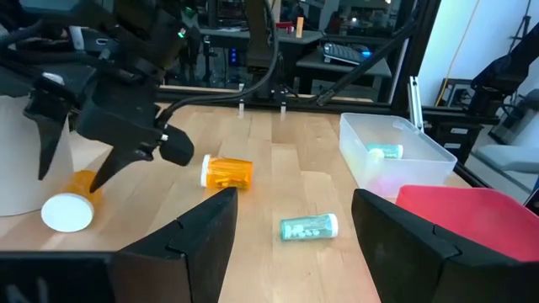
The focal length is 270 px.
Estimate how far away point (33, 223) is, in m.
0.30
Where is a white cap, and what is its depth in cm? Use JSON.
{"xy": [68, 209], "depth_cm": 28.2}
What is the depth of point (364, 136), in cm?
54.0
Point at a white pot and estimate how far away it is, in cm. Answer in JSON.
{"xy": [25, 192], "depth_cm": 30.5}
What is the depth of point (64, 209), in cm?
28.0
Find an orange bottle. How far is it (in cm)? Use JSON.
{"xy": [227, 172], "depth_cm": 37.9}
